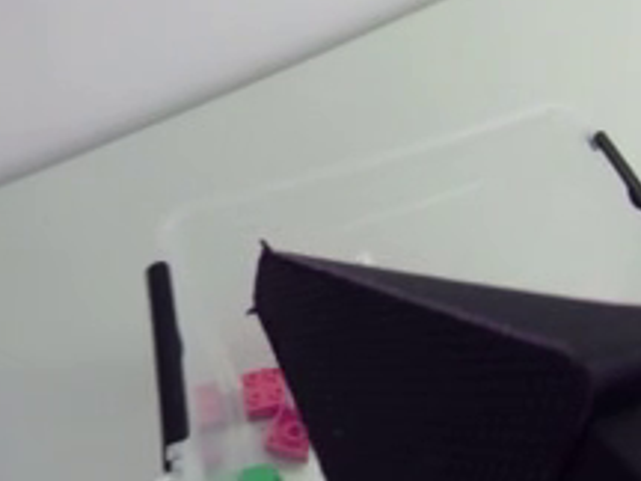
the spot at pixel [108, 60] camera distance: 61.8 centimeters
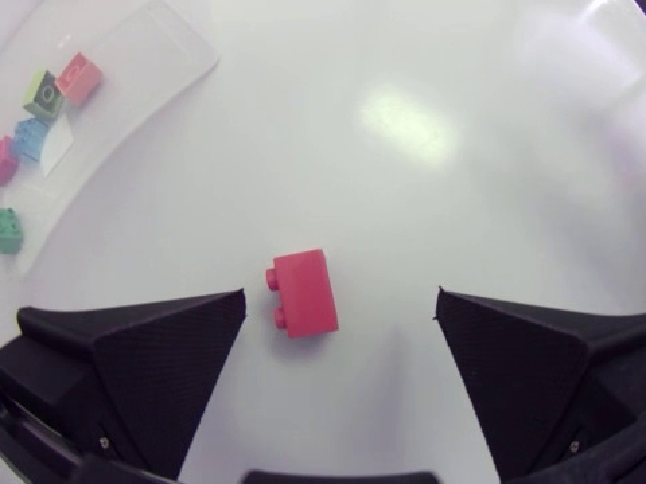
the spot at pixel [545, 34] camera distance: 16.0 centimeters
